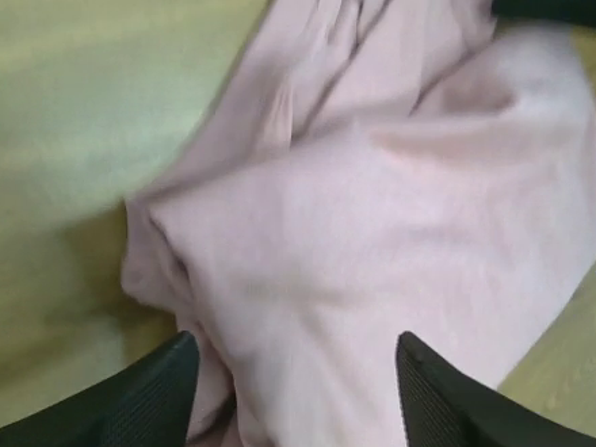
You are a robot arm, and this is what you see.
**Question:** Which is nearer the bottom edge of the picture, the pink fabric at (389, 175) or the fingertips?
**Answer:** the fingertips

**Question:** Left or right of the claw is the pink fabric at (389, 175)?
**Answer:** right

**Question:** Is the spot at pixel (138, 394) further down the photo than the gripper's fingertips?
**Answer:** yes

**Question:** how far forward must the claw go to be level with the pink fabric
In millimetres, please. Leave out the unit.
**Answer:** 103

